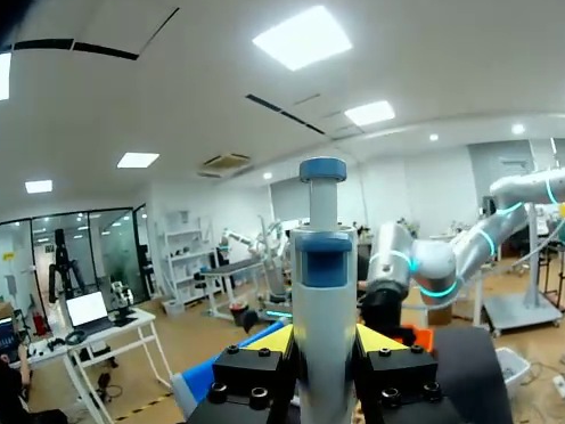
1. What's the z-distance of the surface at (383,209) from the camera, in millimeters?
4997 millimeters
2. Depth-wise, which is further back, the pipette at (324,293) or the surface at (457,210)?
the surface at (457,210)
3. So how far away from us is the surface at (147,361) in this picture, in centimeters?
207.6 centimeters
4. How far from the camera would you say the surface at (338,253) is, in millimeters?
78 millimeters
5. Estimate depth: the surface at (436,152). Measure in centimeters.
439.6 centimeters
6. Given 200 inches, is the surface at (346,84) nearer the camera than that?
yes
